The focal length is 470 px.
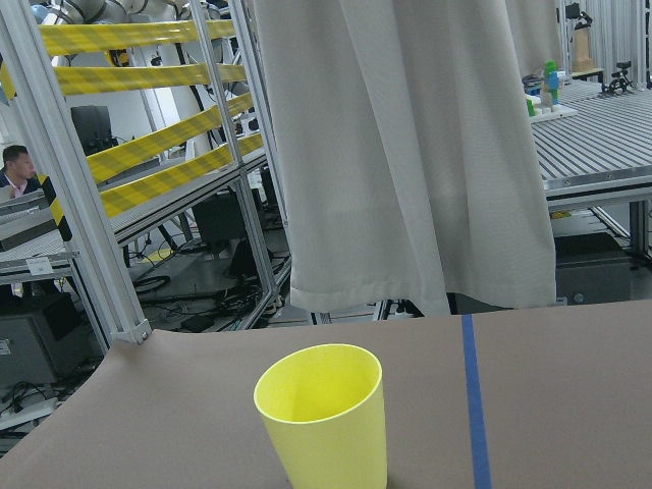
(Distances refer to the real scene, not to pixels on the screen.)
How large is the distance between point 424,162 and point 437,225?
148mm

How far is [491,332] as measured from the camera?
452mm

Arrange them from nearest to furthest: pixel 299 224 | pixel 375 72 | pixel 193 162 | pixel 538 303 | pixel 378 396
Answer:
pixel 378 396
pixel 375 72
pixel 538 303
pixel 299 224
pixel 193 162

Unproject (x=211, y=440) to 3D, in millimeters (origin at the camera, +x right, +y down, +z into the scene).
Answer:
(-94, 160, 389)

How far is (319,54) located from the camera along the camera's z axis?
39.78 inches

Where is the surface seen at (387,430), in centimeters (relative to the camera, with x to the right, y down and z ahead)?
(4.6, 13.9, 35.7)

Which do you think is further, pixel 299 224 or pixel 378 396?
pixel 299 224

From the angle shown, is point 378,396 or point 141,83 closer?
point 378,396

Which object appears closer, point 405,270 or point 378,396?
point 378,396

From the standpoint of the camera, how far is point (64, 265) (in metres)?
1.325

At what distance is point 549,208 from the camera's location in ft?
3.181

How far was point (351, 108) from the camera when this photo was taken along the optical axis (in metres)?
1.027

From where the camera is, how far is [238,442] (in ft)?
1.243

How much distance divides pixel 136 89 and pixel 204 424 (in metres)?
1.583

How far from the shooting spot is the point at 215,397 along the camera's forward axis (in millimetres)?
445

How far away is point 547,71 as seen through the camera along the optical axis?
171.9 cm

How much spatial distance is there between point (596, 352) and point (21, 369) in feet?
6.859

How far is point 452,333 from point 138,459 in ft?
0.986

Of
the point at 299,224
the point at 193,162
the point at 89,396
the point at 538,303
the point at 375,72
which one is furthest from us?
the point at 193,162

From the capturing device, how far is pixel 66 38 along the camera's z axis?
4.583 ft

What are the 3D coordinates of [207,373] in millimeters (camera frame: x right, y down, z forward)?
(-122, 131, 487)

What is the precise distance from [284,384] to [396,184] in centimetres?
69.5

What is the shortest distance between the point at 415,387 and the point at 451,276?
75.1cm
